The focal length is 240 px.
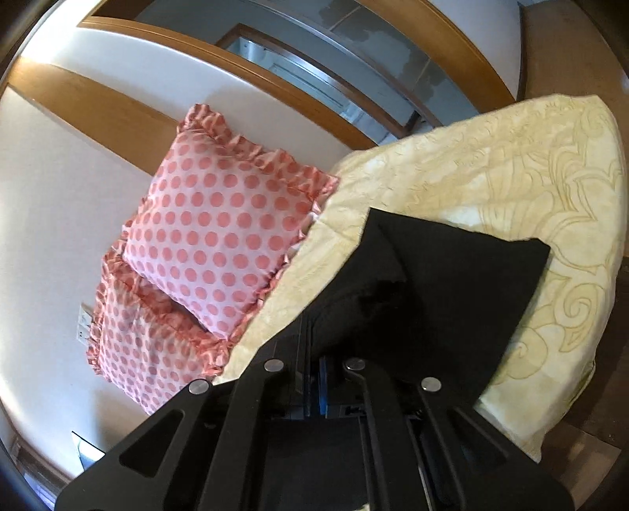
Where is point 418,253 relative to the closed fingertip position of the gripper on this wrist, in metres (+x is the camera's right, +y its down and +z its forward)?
(0.071, -0.038, 0.028)

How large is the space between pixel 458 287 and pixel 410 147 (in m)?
0.201

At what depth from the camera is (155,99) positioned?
1.530 feet

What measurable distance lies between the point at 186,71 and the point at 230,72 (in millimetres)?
138

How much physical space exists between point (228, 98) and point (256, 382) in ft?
2.249

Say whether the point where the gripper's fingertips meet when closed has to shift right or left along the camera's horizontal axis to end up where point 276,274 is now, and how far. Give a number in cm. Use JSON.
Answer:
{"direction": "left", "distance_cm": 7.1}

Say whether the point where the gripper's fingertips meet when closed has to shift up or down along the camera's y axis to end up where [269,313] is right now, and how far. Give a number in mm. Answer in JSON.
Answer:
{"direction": "down", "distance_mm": 57}

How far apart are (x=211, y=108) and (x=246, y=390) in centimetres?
67.9

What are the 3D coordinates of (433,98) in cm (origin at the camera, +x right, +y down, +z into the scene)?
(63.2, -83.5, 96.8)

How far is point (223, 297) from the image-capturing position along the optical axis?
0.459 meters

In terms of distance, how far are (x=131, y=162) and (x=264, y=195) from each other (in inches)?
17.20

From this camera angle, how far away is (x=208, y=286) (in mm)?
450

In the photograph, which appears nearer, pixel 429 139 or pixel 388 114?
pixel 429 139

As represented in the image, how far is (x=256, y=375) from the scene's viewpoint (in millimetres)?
74

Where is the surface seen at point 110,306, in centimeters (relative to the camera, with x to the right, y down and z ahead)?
(-58.0, 14.2, 50.0)

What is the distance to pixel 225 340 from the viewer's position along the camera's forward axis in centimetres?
50.3

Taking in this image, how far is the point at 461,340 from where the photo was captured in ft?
0.340

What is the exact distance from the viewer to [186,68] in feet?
1.528

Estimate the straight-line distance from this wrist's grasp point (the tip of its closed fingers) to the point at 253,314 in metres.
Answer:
0.367

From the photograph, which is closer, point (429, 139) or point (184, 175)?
point (429, 139)

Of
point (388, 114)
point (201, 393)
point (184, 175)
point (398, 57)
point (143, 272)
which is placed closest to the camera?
point (201, 393)

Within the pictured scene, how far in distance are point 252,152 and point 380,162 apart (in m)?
0.331

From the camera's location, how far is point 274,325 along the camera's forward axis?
336 millimetres

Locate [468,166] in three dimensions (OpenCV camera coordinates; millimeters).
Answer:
(122, -71, 154)

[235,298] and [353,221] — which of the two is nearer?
[353,221]

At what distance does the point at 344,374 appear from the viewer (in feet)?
0.265

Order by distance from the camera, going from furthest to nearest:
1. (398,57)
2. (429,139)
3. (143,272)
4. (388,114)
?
(388,114) → (398,57) → (143,272) → (429,139)
